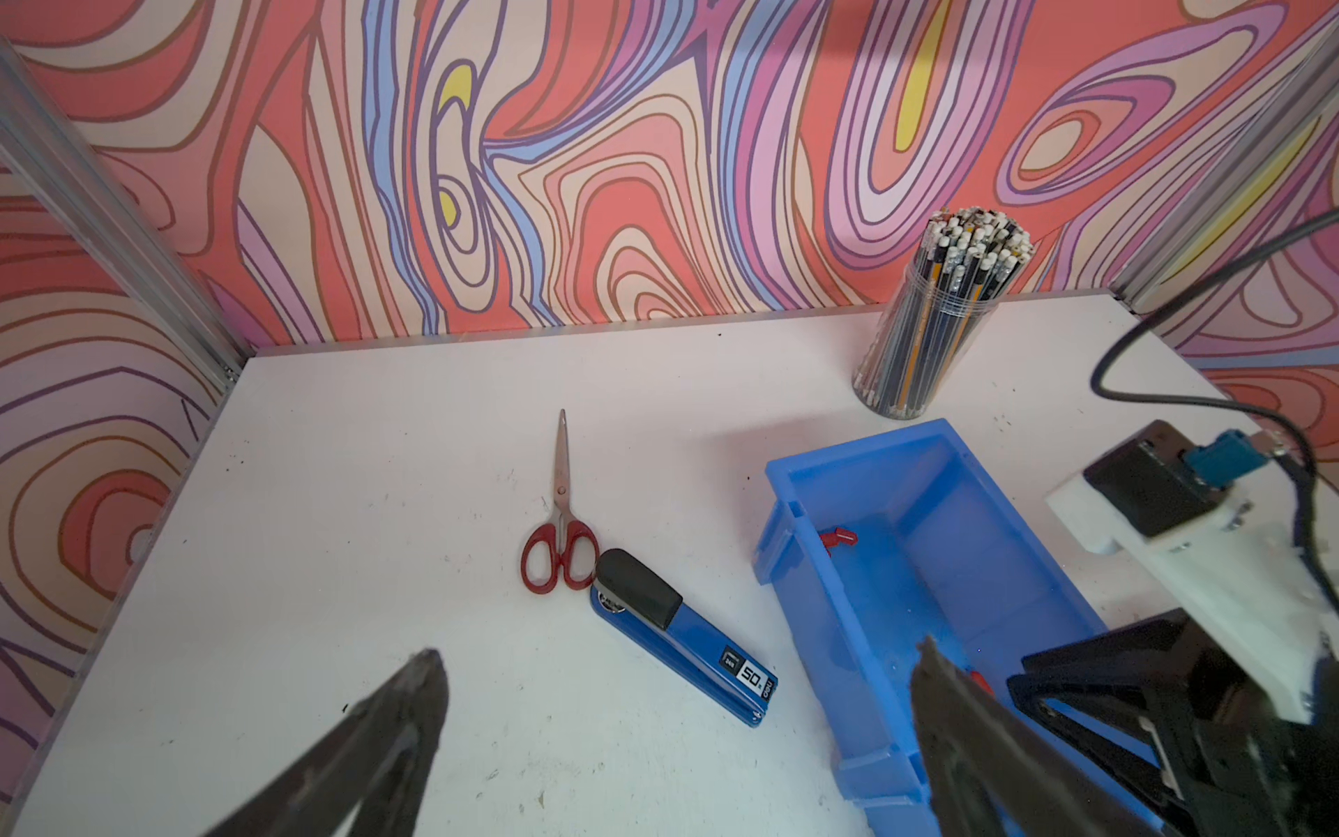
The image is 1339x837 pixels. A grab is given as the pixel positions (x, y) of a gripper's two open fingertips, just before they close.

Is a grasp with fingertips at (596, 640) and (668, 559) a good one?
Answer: Yes

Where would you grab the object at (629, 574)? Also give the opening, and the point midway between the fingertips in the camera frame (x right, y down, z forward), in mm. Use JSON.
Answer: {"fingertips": [[646, 661], [679, 580]], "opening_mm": 58, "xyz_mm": [-6, 139, 337]}

